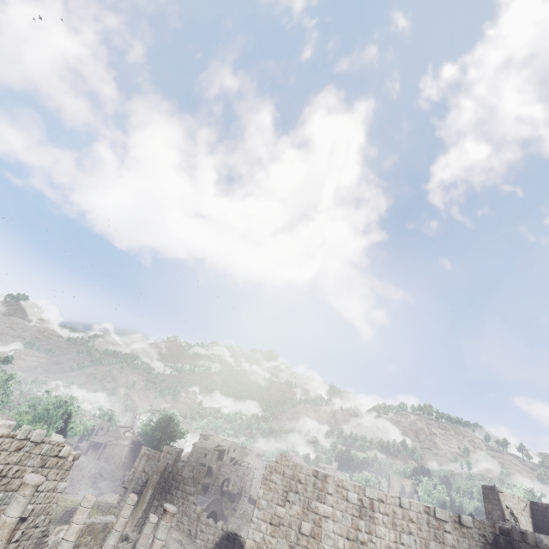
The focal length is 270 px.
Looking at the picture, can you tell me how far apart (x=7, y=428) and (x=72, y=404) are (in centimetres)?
2021

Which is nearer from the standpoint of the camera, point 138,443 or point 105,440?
point 105,440

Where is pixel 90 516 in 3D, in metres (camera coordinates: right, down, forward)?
(-16.68, 21.97, 24.89)

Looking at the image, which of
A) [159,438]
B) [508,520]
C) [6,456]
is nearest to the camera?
[6,456]

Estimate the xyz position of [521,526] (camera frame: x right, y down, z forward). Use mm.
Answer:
(25258, 25696, 28016)

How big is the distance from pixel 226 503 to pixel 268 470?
176 feet

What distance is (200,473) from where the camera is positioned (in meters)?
30.1

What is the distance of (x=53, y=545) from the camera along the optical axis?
1294 centimetres

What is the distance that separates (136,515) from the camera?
757 inches

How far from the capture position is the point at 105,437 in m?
66.2

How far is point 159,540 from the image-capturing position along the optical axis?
33.3 ft

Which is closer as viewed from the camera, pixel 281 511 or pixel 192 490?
pixel 281 511

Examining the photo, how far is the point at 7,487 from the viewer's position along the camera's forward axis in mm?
10492

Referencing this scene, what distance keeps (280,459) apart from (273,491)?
1.36m

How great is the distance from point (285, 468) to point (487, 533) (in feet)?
28.9

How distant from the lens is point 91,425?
97.2ft

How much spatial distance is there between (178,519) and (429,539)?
17432 mm

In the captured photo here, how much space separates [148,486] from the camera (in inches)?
806

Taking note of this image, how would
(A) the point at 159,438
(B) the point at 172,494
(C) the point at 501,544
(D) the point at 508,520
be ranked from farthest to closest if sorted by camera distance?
(A) the point at 159,438 → (D) the point at 508,520 → (B) the point at 172,494 → (C) the point at 501,544

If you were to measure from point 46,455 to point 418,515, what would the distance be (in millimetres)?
16439

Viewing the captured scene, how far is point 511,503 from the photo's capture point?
28922mm

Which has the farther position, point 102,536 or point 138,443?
point 138,443

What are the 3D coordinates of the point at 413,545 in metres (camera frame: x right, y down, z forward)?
(5.88, 11.46, 11.59)
